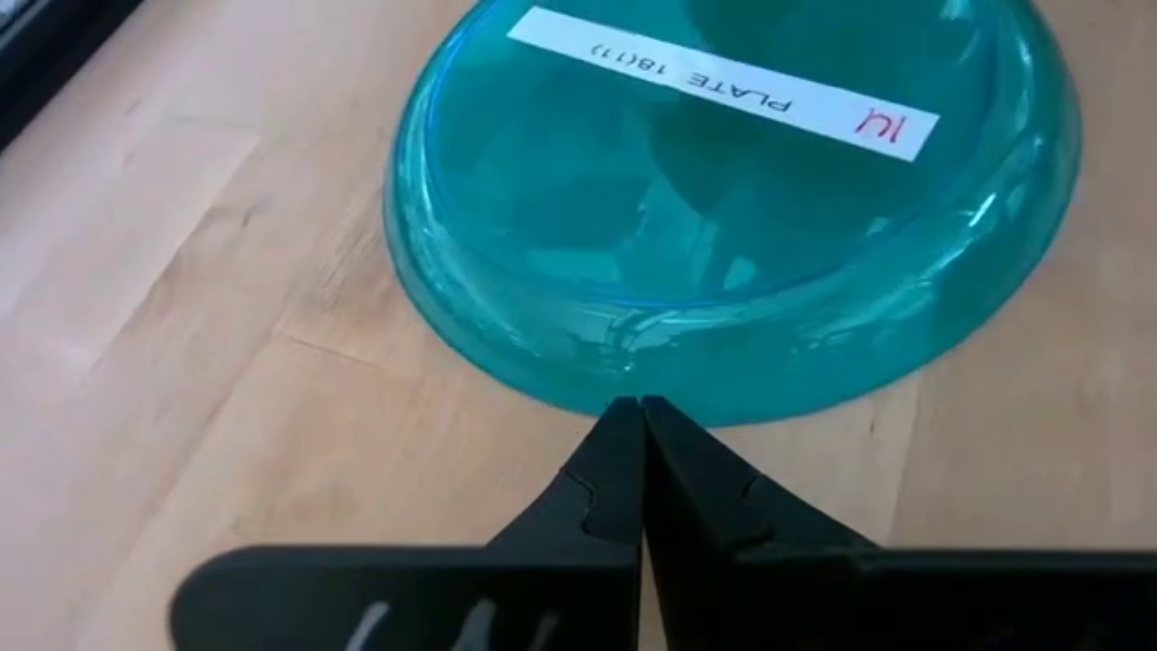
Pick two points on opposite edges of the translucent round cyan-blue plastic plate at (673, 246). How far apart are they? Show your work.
Actual size ≈ 14.3 cm
Opposite edges: (385, 212), (1062, 212)
Apparent size = 1062 - 385 = 677 px
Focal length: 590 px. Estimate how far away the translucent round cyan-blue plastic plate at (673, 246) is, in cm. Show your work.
Depth = focal length · actual size / apparent size = 590 · 14.3 / 677 = 12.5 cm
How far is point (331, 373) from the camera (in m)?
0.133
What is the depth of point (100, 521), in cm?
13.1
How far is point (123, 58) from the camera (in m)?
0.218
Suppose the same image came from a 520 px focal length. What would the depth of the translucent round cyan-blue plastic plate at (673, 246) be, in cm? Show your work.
Depth = focal length · actual size / apparent size = 520 · 14.3 / 677 = 11.0 cm
